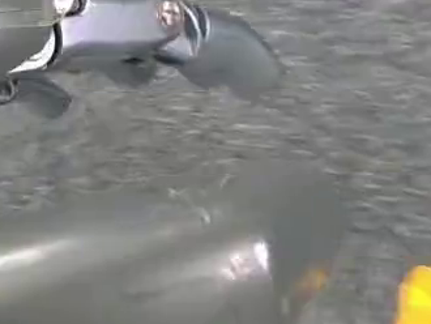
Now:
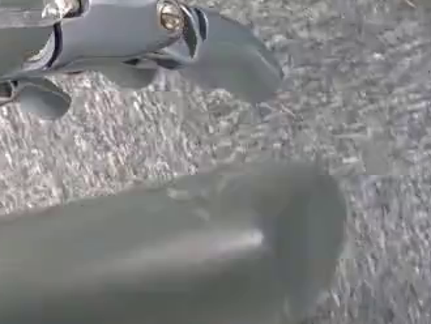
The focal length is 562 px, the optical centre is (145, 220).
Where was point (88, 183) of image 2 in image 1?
hidden
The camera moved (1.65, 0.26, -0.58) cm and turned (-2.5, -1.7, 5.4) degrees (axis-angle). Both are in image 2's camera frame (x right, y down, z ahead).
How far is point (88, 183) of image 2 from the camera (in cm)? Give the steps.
Match in image 1: hidden, so can't triangulate
Estimated depth ≈ 24.3 cm
